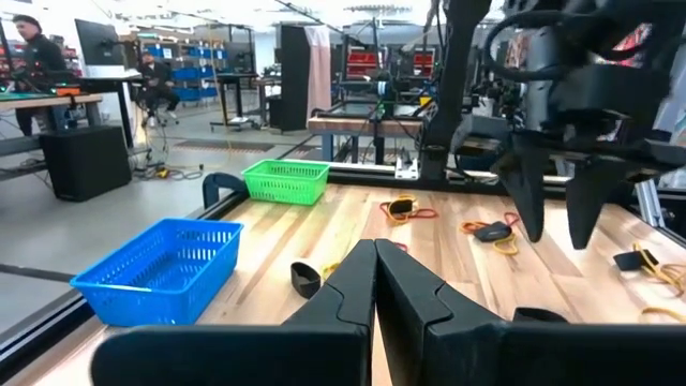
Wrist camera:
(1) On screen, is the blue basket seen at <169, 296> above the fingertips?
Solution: no
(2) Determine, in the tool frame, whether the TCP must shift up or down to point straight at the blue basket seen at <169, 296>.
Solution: down
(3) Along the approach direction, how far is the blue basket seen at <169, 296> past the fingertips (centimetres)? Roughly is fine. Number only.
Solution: 16
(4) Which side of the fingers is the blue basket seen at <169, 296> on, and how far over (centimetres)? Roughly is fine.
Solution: left by 17
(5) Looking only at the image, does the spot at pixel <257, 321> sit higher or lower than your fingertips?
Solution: lower
